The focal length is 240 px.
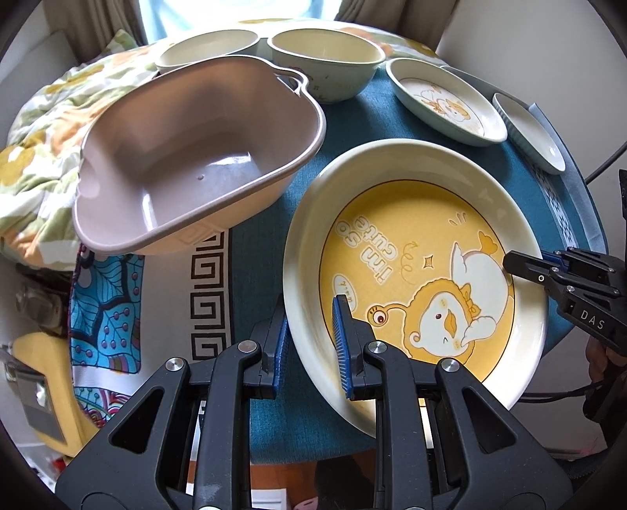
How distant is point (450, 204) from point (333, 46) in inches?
8.44

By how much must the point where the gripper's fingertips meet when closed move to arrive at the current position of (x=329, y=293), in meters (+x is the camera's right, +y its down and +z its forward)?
(0.009, -0.006, 0.001)

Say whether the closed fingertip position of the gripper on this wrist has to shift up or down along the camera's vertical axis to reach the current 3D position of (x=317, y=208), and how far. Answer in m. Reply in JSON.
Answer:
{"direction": "up", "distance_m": 0.052}

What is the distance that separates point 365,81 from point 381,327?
205 millimetres

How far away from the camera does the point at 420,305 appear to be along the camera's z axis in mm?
135

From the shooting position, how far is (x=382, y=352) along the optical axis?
7.4 cm

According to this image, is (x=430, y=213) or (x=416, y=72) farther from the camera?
(x=416, y=72)

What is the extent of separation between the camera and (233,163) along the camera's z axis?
0.17 metres

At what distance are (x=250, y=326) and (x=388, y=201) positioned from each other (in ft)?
0.40

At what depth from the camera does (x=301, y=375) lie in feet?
0.38

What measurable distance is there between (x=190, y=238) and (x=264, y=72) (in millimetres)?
126

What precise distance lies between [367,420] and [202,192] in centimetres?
16.7

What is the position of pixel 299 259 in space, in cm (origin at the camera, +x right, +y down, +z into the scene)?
(-0.6, 0.9, 11.2)

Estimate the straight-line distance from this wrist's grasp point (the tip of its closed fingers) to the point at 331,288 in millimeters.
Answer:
13

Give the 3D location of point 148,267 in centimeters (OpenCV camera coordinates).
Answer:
(-10.9, 1.8, 13.1)

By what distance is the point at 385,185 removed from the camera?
6.55 inches

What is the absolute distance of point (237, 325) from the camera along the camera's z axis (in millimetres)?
125

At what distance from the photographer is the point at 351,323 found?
9.4cm

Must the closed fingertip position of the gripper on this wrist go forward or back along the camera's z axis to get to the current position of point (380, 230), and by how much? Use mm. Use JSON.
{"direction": "forward", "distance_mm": 22}

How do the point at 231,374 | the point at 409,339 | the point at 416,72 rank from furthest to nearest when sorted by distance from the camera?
the point at 416,72 > the point at 409,339 > the point at 231,374

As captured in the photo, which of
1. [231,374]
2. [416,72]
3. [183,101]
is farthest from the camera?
[416,72]

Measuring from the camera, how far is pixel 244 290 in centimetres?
13.4

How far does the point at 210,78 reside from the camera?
14.7cm

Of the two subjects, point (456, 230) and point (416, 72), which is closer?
point (456, 230)

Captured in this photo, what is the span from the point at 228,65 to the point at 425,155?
6.60 inches

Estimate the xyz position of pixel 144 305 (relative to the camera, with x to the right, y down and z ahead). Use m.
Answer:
(-0.106, 0.041, 0.121)

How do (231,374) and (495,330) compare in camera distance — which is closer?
(231,374)
